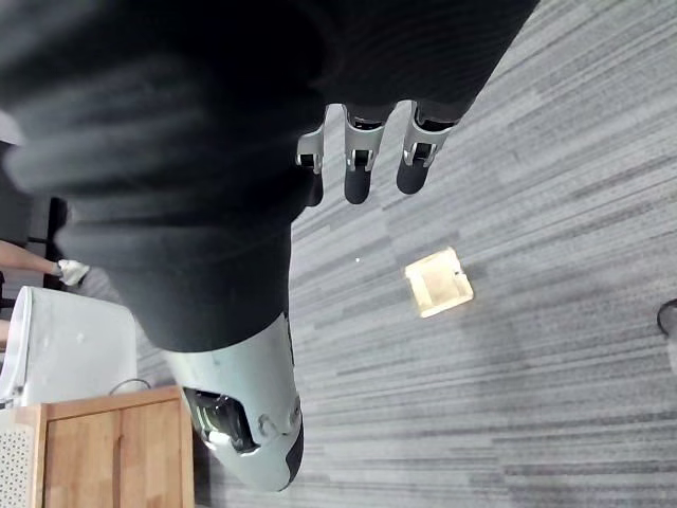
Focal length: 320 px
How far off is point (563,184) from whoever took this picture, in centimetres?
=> That's 53.5 cm.
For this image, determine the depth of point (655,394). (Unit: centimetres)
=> I'd estimate 43.5 cm.
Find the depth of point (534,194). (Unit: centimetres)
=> I'd say 55.9 cm.
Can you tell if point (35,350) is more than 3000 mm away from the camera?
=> no
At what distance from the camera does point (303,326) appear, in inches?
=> Somewhere near 33.7 in.
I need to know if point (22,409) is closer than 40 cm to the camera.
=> no
